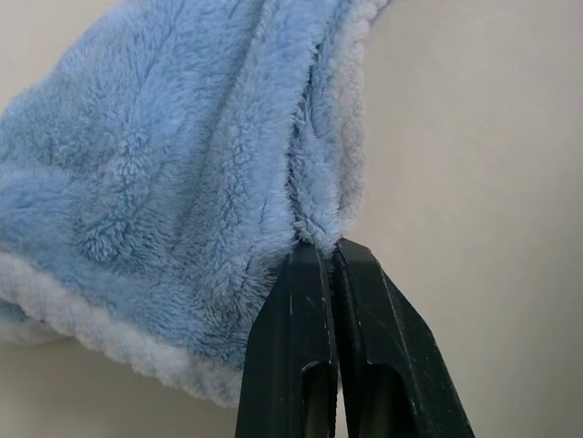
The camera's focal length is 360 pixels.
**Question:** please estimate depth for pixel <343, 128>
Measure in cm. Digits only.
**Answer:** 9.6

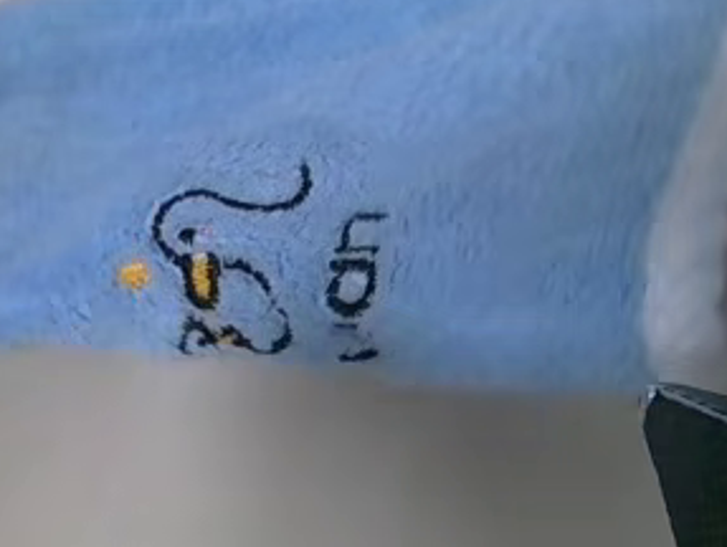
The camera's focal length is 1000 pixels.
**Question:** please estimate depth for pixel <163, 236>
Measure in cm. Digits only.
**Answer:** 18.6

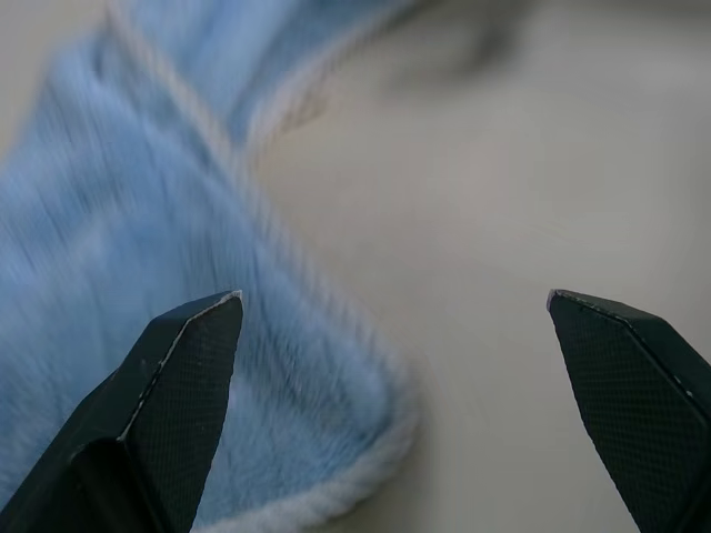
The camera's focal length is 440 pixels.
**Question:** please estimate depth for pixel <208, 343>
Measure in cm. Digits only.
**Answer:** 8.2

